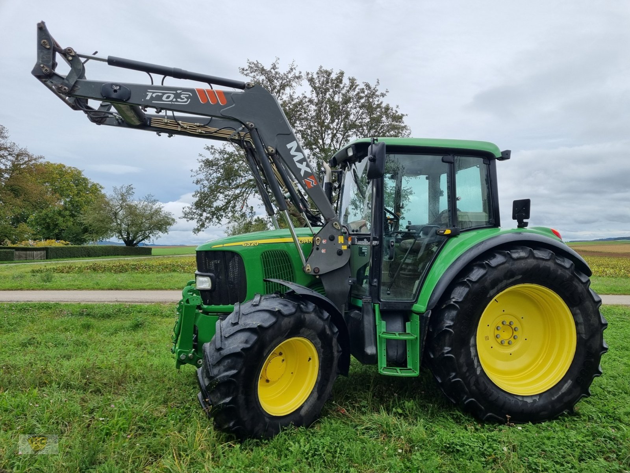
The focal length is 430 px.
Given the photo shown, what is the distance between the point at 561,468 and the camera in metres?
2.83

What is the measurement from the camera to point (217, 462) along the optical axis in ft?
9.55

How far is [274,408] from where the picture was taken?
3.34 meters

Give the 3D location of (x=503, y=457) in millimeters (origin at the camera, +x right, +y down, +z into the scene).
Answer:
(1303, 1525, 2934)

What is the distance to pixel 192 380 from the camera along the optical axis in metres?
4.38

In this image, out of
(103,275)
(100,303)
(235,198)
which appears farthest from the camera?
(235,198)

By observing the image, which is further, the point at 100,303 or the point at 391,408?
the point at 100,303

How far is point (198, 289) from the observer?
398 centimetres

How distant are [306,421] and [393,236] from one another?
1774 mm

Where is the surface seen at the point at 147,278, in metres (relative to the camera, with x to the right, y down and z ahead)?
(-6.05, 1.51, 15.33)

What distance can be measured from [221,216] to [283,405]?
19027mm

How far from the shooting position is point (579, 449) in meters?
3.07

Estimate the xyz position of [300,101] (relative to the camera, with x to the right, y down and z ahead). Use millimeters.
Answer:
(-778, -7081, 22391)

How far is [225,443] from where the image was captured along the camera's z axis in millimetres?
3105

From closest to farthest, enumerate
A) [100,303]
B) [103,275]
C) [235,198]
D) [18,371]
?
[18,371] → [100,303] → [103,275] → [235,198]

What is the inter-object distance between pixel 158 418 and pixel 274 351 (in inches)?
43.4

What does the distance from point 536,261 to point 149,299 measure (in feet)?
31.8

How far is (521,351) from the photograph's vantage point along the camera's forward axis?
396 cm

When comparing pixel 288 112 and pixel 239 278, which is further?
pixel 288 112

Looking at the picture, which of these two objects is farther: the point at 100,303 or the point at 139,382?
the point at 100,303

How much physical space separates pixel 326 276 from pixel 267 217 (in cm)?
1522

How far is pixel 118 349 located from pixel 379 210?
162 inches

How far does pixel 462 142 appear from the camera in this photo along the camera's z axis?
4.11 meters
